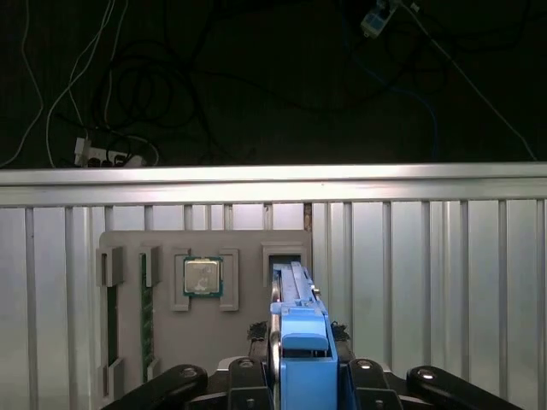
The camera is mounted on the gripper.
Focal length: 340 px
Set the gripper width for the processor chip: how wide is it?
=> around 3.4 centimeters
